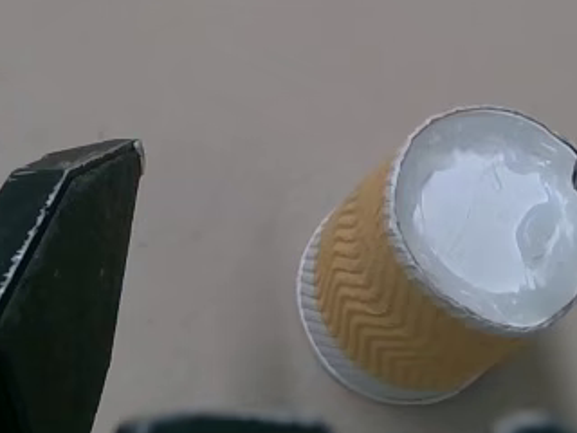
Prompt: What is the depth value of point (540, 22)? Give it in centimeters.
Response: It's 27.8cm away.

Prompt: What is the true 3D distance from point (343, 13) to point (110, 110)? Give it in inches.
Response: Around 3.8in.

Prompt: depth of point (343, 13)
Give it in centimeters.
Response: Approximately 26.8cm.

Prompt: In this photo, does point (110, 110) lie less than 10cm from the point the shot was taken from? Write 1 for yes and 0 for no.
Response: 0

